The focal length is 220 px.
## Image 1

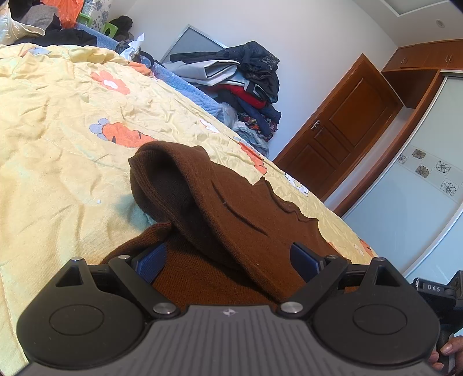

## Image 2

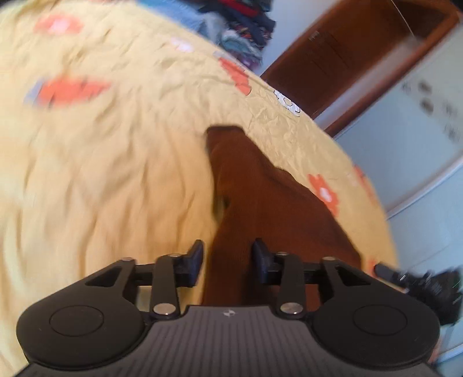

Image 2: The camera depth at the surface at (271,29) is 160 cm.
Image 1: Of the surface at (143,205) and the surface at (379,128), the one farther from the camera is the surface at (379,128).
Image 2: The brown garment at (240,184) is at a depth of 21 cm.
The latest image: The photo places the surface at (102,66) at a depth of 21 cm.
